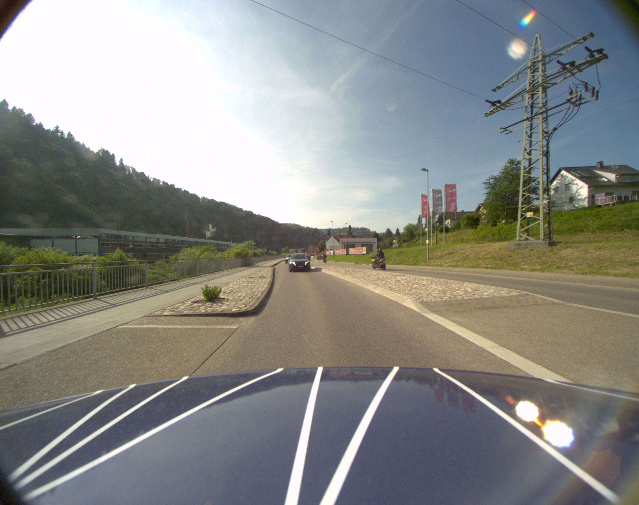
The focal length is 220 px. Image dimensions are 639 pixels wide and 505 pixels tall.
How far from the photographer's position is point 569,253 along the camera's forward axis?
469 inches

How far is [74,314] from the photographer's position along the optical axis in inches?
241

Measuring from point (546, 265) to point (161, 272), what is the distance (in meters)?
19.7

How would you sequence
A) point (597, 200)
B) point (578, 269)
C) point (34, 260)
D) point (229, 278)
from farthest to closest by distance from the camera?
point (597, 200)
point (34, 260)
point (229, 278)
point (578, 269)

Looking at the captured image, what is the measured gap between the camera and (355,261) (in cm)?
3269

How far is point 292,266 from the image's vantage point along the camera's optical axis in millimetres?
19566

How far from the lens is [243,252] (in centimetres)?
2686

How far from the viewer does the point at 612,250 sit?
1079 centimetres

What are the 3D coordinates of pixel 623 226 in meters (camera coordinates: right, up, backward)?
(32.05, 3.05, -23.79)

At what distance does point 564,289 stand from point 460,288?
3.70 metres

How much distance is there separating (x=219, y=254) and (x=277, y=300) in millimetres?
69119

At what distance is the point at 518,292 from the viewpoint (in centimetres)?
743

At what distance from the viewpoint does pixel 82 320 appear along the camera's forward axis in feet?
18.4

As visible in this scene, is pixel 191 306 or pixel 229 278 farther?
pixel 229 278

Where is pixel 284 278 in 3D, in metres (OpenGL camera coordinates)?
(-2.56, -1.64, -15.63)

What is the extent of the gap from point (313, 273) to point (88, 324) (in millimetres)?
14283

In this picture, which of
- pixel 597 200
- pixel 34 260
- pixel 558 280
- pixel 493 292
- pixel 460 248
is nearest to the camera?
pixel 493 292

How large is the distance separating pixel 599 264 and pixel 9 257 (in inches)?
2192

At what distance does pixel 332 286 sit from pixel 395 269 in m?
9.45

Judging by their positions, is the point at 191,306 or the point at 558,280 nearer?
the point at 191,306

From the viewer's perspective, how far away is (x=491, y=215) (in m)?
48.7

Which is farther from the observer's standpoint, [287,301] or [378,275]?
[378,275]

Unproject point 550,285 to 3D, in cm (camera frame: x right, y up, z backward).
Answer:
(889, -119, -868)
